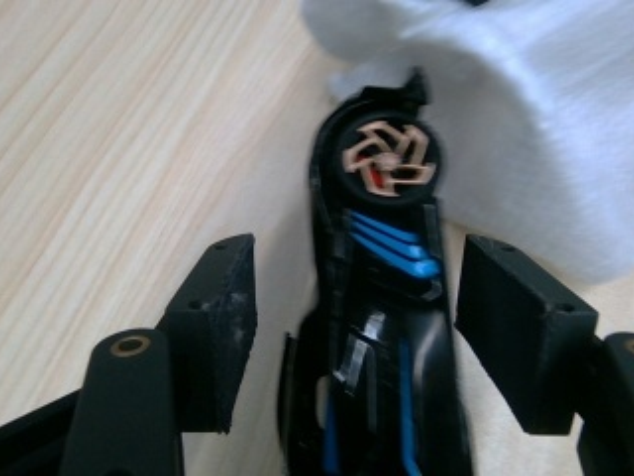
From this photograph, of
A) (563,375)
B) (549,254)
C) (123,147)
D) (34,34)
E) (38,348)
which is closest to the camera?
(563,375)

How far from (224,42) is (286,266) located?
10.2 centimetres

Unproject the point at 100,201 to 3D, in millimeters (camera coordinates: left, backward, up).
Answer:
(81, -160, 14)

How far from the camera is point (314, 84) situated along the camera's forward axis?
0.170 metres

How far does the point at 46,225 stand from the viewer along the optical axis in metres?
0.159

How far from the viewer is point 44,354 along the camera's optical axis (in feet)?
0.468

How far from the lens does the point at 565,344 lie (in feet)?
0.211

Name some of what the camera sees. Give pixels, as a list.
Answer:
- glossy black-and-blue gadget [381,328]

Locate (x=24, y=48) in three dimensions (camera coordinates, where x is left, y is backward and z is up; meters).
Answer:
(0.128, -0.188, 0.083)

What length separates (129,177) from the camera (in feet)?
0.533

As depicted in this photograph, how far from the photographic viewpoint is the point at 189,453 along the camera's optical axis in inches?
5.04

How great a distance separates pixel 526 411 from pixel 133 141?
15.8 centimetres

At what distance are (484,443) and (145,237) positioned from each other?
5.06 inches

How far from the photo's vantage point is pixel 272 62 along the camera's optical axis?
0.175 m

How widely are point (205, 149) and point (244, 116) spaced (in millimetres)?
20

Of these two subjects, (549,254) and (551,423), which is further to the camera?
(549,254)

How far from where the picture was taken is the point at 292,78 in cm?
17.2

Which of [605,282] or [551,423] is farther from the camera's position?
[605,282]
